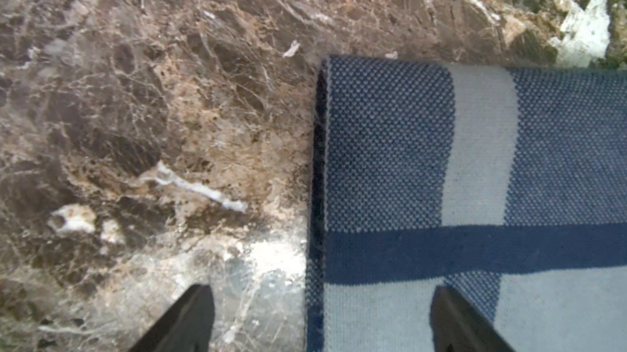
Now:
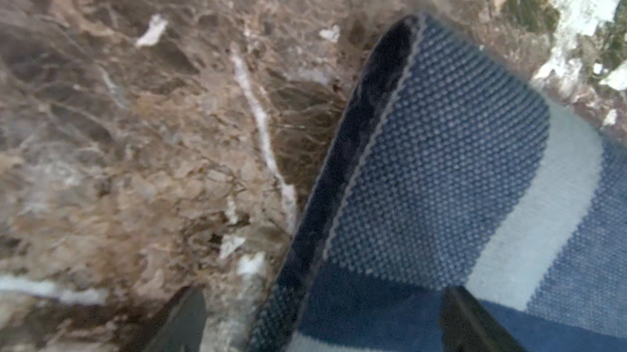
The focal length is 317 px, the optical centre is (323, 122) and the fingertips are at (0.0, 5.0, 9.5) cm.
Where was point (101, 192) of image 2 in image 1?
[253, 140]
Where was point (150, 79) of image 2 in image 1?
[287, 75]
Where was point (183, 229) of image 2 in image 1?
[294, 171]
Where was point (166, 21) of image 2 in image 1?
[299, 44]
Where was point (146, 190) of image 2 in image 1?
[277, 142]
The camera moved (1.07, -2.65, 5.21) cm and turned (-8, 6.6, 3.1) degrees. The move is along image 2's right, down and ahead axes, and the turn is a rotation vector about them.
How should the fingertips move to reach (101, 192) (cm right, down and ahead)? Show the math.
Same point in image 1: (253, 140)
Lens distortion: small
Corrected for the turn = (253, 140) rotated by (8, -6.6, -3.1) degrees = (213, 100)
Shift in x = 213 - 101 = 112 px
Pixels from centre = 213 - 323 = -110 px
Depth = (focal length · move right - pixels from centre · move ahead) / shift = (317 · 1.07 - (-110) · 5.21) / 112 = (339.19 - (-573.1)) / 112 = 912.29 / 112 = 8.1 cm
Right of the camera = (x - centre x) · depth / focal length = (101 - 323) · 8.1 / 317 = -5.7 cm
Down from the camera = (y - centre y) · depth / focal length = (192 - 122) · 8.1 / 317 = 1.8 cm
Offset = (right, down, depth) - fingertips = (-5.7, 1.8, 8.1) - (0.0, 5.0, 9.5) = (-5.7, -3.2, -1.4) cm
Is that point where the fingertips would close? no
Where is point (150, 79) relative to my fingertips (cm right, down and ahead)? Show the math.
Same point in image 1: (287, 75)
Lens distortion: small
Corrected for the turn = (287, 75) rotated by (8, -6.6, -3.1) degrees = (244, 30)
Shift in x = 244 - 150 = 94 px
Pixels from centre = 244 - 323 = -79 px
Depth = (focal length · move right - pixels from centre · move ahead) / shift = (317 · 1.07 - (-79) · 5.21) / 94 = (339.19 - (-411.59)) / 94 = 750.78 / 94 = 8.0 cm
Right of the camera = (x - centre x) · depth / focal length = (150 - 323) · 8.0 / 317 = -4.4 cm
Down from the camera = (y - centre y) · depth / focal length = (79 - 122) · 8.0 / 317 = -1.1 cm
Offset = (right, down, depth) - fingertips = (-4.4, -1.1, 8.0) - (0.0, 5.0, 9.5) = (-4.4, -6.1, -1.5) cm
Is that point where the fingertips would close? no
